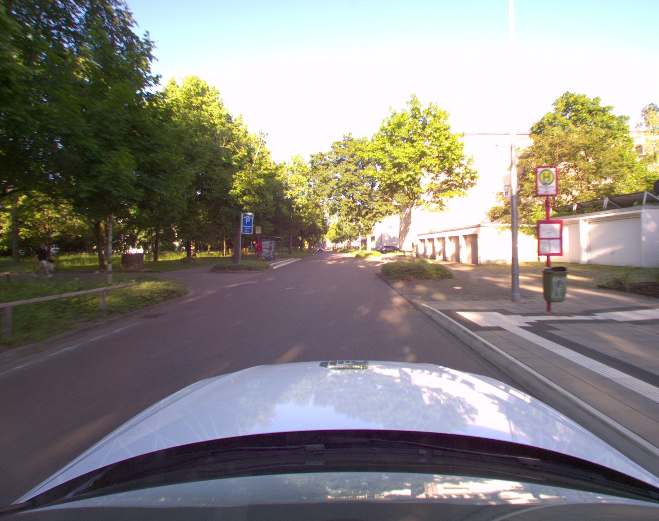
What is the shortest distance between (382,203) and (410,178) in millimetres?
27504

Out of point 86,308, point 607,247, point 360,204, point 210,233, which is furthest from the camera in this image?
point 360,204

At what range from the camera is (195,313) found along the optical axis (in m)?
8.16

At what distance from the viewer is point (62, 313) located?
22.2 ft

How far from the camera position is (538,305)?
23.5 ft

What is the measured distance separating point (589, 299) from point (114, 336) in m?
10.9

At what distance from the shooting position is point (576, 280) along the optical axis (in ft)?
34.2

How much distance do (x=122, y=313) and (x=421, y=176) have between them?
11073mm

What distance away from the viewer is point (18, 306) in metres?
6.39

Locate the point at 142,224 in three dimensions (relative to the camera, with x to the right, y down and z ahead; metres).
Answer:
(-11.82, -2.32, 19.41)

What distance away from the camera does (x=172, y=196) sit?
9.25 metres

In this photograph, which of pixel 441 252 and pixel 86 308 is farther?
pixel 441 252

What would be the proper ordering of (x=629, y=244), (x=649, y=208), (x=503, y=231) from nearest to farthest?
(x=649, y=208)
(x=629, y=244)
(x=503, y=231)

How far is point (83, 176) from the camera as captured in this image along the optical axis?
9198 millimetres

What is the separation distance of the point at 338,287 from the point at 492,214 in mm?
20568

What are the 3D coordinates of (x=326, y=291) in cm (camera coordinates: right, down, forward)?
(-9, 108, 1105)

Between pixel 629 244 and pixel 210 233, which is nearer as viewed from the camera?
pixel 629 244

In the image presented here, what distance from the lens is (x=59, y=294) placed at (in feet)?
23.7

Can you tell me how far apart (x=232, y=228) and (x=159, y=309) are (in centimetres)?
2497

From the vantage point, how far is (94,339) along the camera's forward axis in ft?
20.7

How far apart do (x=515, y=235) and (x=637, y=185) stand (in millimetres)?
25689

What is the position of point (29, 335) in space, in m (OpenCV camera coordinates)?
(-5.51, 1.34, 5.82)
